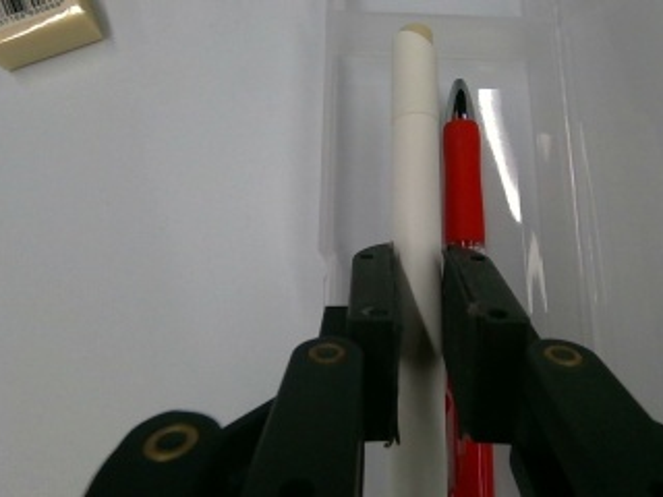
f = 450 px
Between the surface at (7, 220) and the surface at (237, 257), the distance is 72mm.
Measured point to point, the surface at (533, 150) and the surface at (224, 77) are 106mm apart.
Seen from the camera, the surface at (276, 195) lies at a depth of 145mm.
